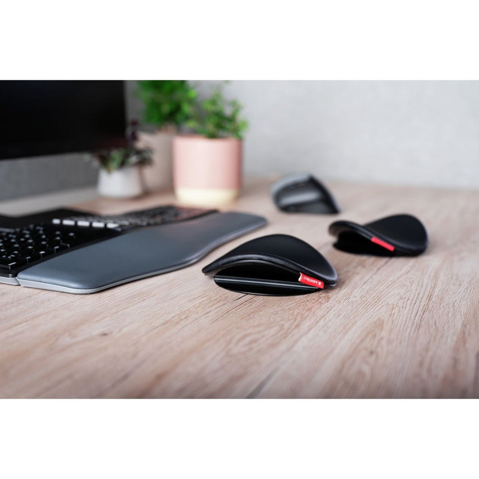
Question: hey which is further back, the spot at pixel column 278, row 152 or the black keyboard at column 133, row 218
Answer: spot at pixel column 278, row 152

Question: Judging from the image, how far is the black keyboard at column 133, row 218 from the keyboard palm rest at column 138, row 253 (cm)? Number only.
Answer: 14.3

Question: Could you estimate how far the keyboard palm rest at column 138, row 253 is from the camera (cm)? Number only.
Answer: 84.5

